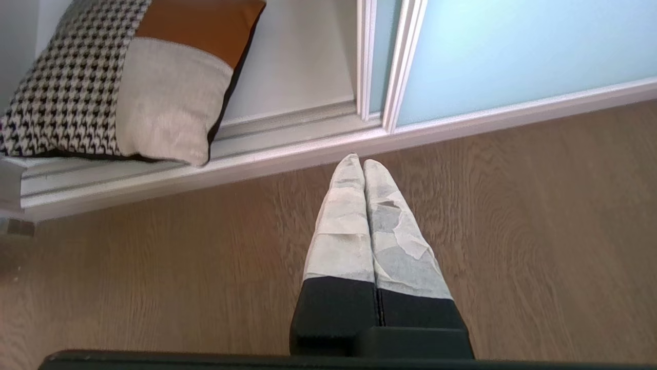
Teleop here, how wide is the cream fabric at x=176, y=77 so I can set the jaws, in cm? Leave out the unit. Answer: 18.2
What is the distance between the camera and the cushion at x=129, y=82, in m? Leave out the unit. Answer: 0.584
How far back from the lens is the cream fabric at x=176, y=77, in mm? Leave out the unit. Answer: 583
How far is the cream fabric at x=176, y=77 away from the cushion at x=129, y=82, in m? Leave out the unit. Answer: 0.087
